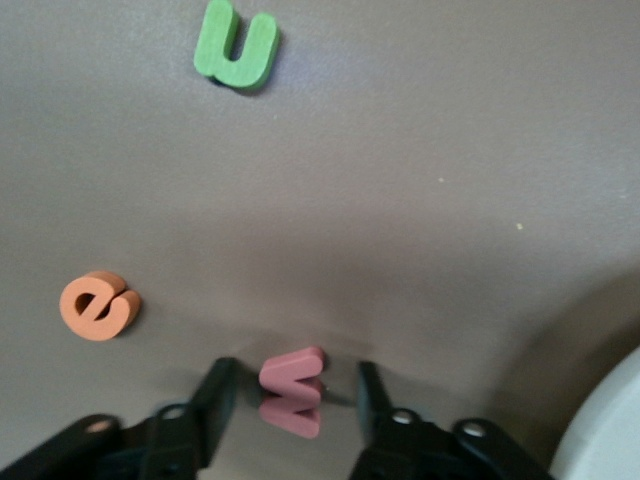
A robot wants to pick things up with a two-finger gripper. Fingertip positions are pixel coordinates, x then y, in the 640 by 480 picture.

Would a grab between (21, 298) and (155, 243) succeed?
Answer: No

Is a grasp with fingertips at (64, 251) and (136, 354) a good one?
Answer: Yes

